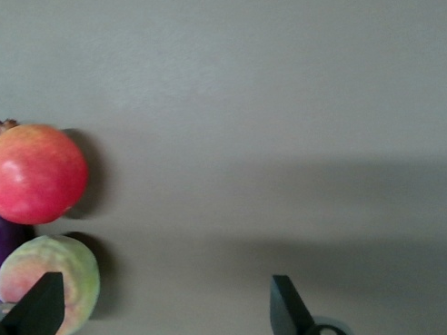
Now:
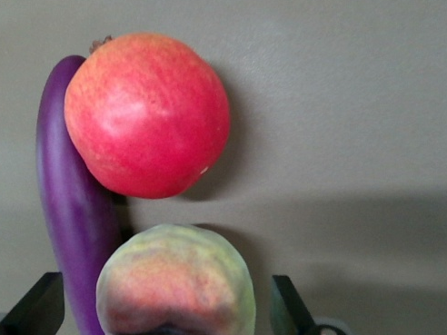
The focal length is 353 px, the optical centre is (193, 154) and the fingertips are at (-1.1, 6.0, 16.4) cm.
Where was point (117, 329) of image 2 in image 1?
[6, 299]
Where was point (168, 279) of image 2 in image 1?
[35, 273]
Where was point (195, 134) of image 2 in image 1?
[52, 195]
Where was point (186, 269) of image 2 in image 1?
[46, 267]
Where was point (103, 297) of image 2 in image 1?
out of view
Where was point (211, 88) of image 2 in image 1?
[65, 166]
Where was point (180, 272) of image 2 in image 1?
[42, 269]
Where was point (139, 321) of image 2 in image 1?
[18, 295]
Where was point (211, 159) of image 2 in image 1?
[69, 204]
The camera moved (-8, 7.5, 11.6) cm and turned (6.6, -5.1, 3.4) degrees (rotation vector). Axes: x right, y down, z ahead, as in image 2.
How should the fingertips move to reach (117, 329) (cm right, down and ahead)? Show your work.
In image 1: (6, 299)
Lens distortion: small
Corrected for the turn = (6, 299) rotated by (-6.6, 5.1, -3.4) degrees = (45, 352)
Parallax in x = 45 - 117 = -72 px
Pixels from centre = 45 - 193 = -148 px
Depth = (focal length * move right - pixels from centre * move ahead) / parallax = (353 * (-8) - (-148) * 11.6) / (-72) = (-2824 - (-1716.8)) / (-72) = -1107.2 / (-72) = 15.4 cm
Right of the camera = (x - centre x) * depth / focal length = (117 - 193) * 15.4 / 353 = -3.3 cm
Down from the camera = (y - centre y) * depth / focal length = (329 - 154) * 15.4 / 353 = 7.6 cm
From the fingertips = (right, down, depth) - fingertips = (-3.3, 7.6, 15.4) - (-1.1, 6.0, 16.4) = (-2.2, 1.6, -1.0) cm
If I closed now, would that point be between the fingertips? maybe
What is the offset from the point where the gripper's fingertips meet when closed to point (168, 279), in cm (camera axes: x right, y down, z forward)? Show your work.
In image 1: (35, 273)
Lens distortion: small
Corrected for the turn = (35, 273) rotated by (-6.6, 5.1, -3.4) degrees = (73, 324)
Parallax in x = 73 - 168 = -95 px
Pixels from centre = 73 - 193 = -120 px
Depth = (focal length * move right - pixels from centre * move ahead) / parallax = (353 * (-8) - (-120) * 11.6) / (-95) = (-2824 - (-1392)) / (-95) = -1432 / (-95) = 15.1 cm
Right of the camera = (x - centre x) * depth / focal length = (168 - 193) * 15.1 / 353 = -1.1 cm
Down from the camera = (y - centre y) * depth / focal length = (279 - 154) * 15.1 / 353 = 5.3 cm
From the fingertips = (right, down, depth) - fingertips = (-1.1, 5.3, 15.1) - (-1.1, 6.0, 16.4) = (0.0, -0.7, -1.3) cm
If I closed now, would that point be between the fingertips? yes
